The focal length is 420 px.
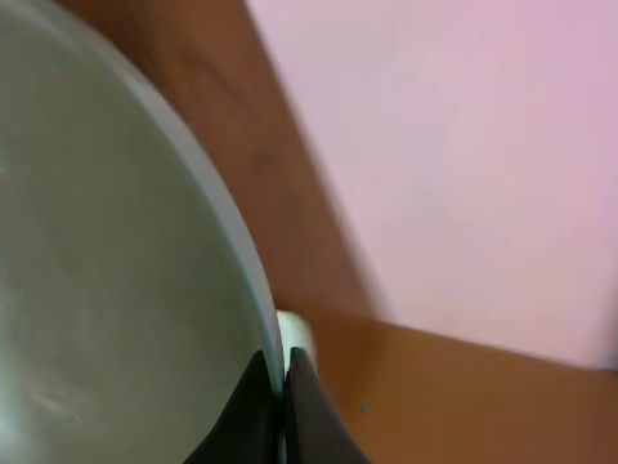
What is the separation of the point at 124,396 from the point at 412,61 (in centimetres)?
37.8

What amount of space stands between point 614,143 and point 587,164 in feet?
0.101

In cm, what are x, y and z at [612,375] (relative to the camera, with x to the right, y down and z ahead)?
(46.0, 21.9, 67.2)

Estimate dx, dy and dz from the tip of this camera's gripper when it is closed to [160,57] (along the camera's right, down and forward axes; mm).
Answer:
(-115, -179, 240)

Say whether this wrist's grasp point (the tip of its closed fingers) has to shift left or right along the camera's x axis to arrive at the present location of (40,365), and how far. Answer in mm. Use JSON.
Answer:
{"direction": "left", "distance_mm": 73}

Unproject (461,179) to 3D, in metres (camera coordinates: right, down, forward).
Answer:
(0.176, -0.061, 0.501)

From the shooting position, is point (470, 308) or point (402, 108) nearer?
point (402, 108)

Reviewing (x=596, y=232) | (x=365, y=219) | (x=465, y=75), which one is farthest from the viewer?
(x=365, y=219)

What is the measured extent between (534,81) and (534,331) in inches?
17.59

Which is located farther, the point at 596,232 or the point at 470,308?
the point at 470,308

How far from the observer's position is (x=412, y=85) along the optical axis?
16.44 inches

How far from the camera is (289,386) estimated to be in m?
0.075

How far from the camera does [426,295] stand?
71.5 cm

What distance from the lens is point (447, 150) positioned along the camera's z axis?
0.472 m

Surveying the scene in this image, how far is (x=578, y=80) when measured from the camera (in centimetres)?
36.8

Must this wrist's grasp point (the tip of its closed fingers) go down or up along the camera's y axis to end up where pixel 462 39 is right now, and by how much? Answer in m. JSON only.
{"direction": "up", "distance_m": 0.198}

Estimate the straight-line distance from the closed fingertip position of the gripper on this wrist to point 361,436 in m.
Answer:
0.660

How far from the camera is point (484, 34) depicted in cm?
35.6

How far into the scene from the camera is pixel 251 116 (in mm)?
446

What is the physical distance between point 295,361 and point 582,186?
0.472 meters

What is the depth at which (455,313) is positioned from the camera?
72.8cm

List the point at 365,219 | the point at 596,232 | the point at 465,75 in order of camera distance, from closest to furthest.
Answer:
the point at 465,75, the point at 596,232, the point at 365,219

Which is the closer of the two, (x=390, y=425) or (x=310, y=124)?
(x=310, y=124)

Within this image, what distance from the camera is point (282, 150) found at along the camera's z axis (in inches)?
19.89

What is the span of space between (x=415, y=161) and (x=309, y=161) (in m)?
0.138

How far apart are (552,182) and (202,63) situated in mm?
379

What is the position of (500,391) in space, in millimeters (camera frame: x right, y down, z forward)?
(302, 252, 687)
